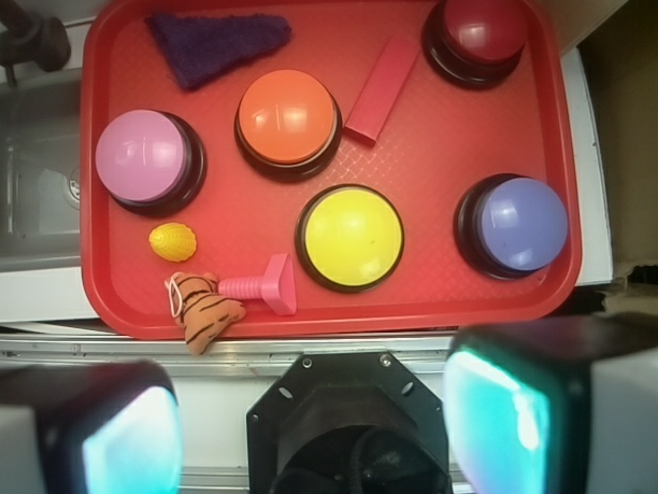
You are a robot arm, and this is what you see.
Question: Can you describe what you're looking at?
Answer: I'm looking down at a red tray holding colourful dome buttons, a purple cloth, a red block, a small yellow ridged object, a pink screw-like toy and an orange striped toy, with parts of my gripper at the bottom of the view.

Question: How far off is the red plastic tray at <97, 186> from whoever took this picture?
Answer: Approx. 28.6 cm.

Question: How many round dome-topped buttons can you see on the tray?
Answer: There are five round dome-topped buttons on the tray.

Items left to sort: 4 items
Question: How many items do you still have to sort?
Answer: I still have 4 items to sort.

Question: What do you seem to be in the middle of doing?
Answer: I seem to be positioned over a tray of small objects, perhaps to pick something up or press a button, but nothing in view confirms which.

